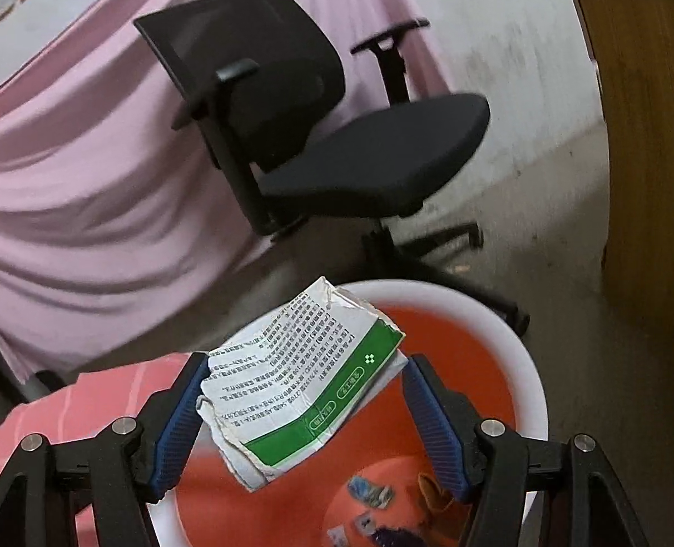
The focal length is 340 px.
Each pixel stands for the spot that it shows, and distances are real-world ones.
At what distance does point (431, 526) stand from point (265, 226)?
20.91 inches

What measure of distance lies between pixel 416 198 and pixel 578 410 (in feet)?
1.869

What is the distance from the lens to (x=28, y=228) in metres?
0.699

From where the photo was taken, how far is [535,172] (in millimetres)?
1245

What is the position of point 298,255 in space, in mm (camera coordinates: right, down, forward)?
(-127, -60, 1134)

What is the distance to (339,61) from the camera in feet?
2.594

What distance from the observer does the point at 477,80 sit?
1062 millimetres

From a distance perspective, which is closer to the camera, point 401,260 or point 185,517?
point 185,517

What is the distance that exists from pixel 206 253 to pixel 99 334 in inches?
17.99

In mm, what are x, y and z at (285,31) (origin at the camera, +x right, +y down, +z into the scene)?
(-114, -605, 693)

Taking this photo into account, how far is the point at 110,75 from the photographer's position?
0.659m

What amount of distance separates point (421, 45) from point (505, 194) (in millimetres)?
651

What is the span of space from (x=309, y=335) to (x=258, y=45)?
2.554 ft

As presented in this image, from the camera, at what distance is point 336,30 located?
80.4 centimetres

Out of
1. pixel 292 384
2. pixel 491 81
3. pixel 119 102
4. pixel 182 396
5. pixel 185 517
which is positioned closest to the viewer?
pixel 182 396

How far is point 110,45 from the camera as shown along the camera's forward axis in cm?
62.3

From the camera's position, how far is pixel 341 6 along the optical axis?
0.776 meters

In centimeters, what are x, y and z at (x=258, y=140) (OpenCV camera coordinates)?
(-17.9, -31.1, 73.7)

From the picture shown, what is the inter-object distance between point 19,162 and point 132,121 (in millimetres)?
407

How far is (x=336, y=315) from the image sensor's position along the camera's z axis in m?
0.114

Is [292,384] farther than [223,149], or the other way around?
[223,149]

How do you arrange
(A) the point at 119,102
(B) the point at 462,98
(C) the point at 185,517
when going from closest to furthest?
(C) the point at 185,517 < (B) the point at 462,98 < (A) the point at 119,102

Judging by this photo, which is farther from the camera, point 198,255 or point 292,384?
point 198,255
